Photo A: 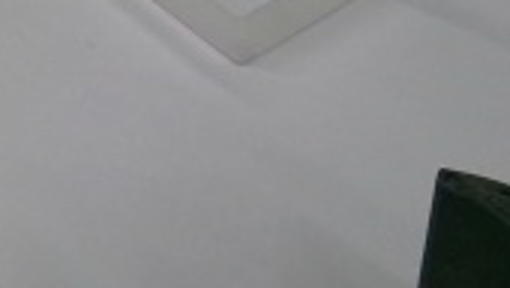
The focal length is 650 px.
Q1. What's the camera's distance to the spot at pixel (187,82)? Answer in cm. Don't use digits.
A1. Twenty-one centimetres

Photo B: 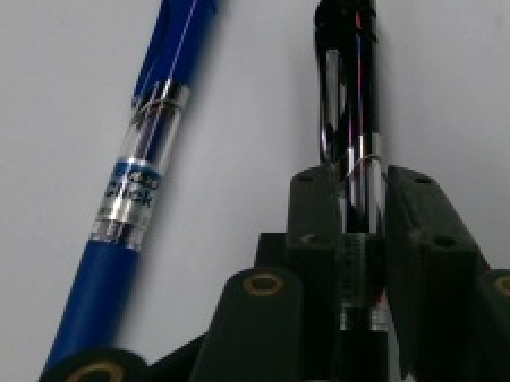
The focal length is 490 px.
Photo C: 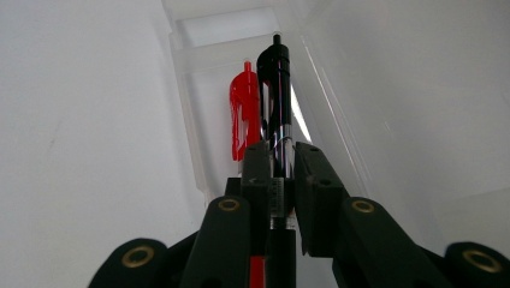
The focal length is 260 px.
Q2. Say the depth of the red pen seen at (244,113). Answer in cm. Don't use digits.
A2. Twelve centimetres

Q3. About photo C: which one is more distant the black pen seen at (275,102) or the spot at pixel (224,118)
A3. The spot at pixel (224,118)

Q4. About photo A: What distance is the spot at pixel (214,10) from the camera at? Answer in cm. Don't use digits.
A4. Twenty-one centimetres

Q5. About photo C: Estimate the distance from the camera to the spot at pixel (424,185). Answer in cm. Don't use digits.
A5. Fourteen centimetres

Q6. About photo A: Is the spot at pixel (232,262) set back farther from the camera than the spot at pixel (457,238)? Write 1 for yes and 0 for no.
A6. 1

